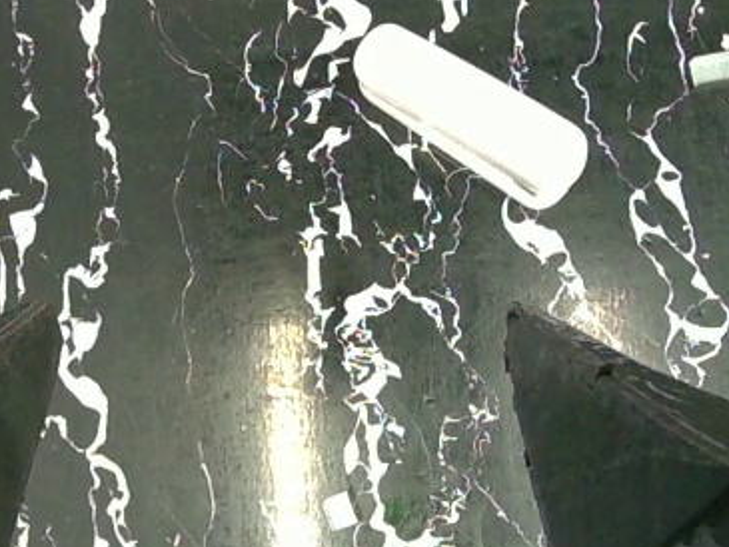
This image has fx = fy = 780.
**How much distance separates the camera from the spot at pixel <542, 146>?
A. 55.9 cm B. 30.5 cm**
B

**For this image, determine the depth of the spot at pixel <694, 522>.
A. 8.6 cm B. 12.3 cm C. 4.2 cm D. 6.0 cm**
A

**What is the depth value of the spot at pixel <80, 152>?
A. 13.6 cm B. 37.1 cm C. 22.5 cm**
B

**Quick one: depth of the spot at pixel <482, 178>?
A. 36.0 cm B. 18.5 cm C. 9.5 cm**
A

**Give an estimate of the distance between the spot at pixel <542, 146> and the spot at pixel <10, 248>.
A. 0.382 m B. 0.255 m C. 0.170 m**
B

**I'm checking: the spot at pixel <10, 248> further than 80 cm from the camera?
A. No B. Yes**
A

